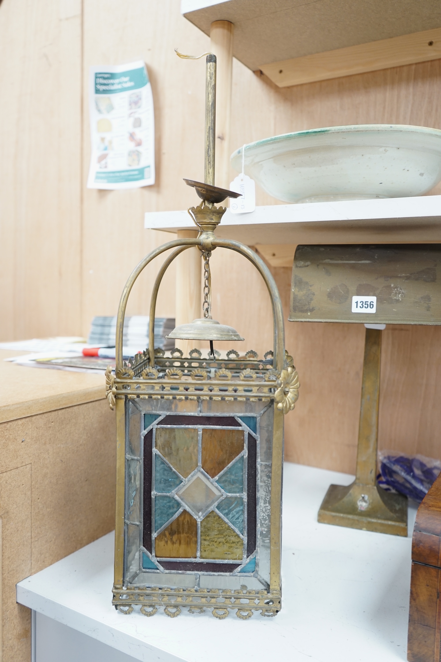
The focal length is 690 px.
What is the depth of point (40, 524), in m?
1.10
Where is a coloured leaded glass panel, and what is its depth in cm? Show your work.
Position in the image: (200, 494)
Edges: (197, 585), (202, 401)
Size in pixels = sqrt((202 - 197)^2 + (585 - 401)^2) = 184 px
Actual size ≈ 26.5 cm
Depth = focal length * actual size / size in pixels = 690 * 26.5 / 184 = 99.4 cm
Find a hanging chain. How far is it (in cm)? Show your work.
Position in the image: (207, 286)
Edges: (207, 251), (208, 319)
Size in pixels = sqrt((208 - 207)^2 + (319 - 251)^2) = 68 px
Actual size ≈ 10.6 cm
Depth = focal length * actual size / size in pixels = 690 * 10.6 / 68 = 107.6 cm
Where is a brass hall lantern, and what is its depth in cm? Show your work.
Position in the image: (202, 447)
Edges: (194, 610), (210, 53)
Size in pixels = sqrt((210 - 194)^2 + (610 - 53)^2) = 557 px
Actual size ≈ 80.1 cm
Depth = focal length * actual size / size in pixels = 690 * 80.1 / 557 = 99.2 cm
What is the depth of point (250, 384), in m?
0.96
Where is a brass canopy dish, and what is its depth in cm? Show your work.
Position in the image: (205, 331)
Edges: (172, 330), (243, 338)
Size in pixels = sqrt((243 - 172)^2 + (338 - 330)^2) = 71 px
Actual size ≈ 10.3 cm
Depth = focal length * actual size / size in pixels = 690 * 10.3 / 71 = 100.1 cm
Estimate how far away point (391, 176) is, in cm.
110.6
